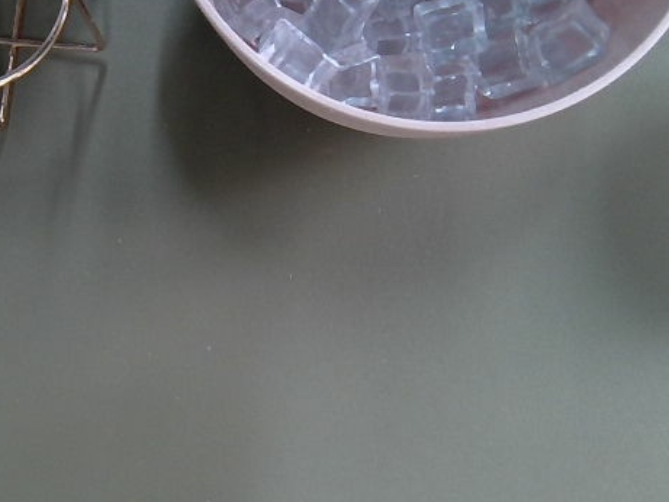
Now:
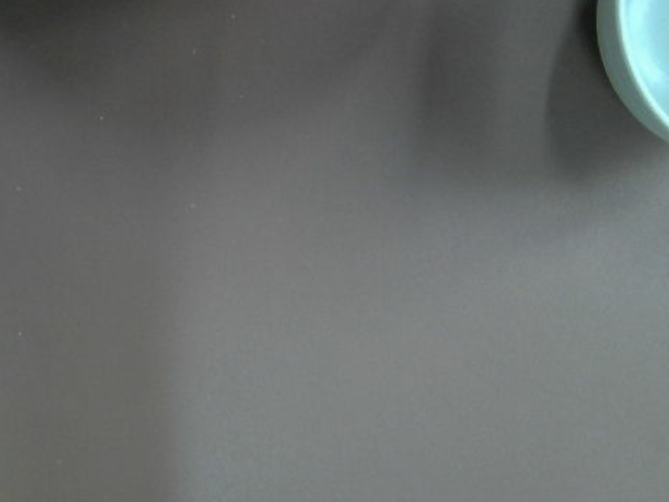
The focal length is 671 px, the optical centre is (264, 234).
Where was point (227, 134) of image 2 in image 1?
[413, 290]
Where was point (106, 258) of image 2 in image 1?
[296, 420]
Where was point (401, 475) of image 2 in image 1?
out of view
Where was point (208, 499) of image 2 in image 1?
out of view
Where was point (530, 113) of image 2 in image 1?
out of view
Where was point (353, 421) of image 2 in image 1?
out of view
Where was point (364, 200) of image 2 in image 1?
[554, 353]
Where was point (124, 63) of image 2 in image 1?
[311, 224]
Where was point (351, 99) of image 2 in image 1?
[533, 253]
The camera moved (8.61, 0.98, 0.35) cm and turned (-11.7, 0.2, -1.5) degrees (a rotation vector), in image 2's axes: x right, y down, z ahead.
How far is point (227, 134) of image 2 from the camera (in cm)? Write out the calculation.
Match in image 1: (413, 290)
Lens distortion: small
Corrected for the turn = (413, 290) rotated by (11.7, -0.2, 1.5) degrees = (411, 156)
Disparity in x = 411 - 227 = 184 px
Pixels from centre = 411 - 264 = 147 px
Depth = (focal length · move right - pixels from centre · move ahead) / disparity = (671 · 8.61 - 147 · 0.35) / 184 = (5777.31 - 51.45) / 184 = 5725.86 / 184 = 31.1 cm
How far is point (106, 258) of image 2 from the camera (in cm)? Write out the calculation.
Match in image 1: (296, 420)
Lens distortion: small
Corrected for the turn = (296, 420) rotated by (11.7, -0.2, 1.5) degrees = (290, 279)
Disparity in x = 290 - 106 = 184 px
Pixels from centre = 290 - 264 = 26 px
Depth = (focal length · move right - pixels from centre · move ahead) / disparity = (671 · 8.61 - 26 · 0.35) / 184 = (5777.31 - 9.1) / 184 = 5768.21 / 184 = 31.3 cm
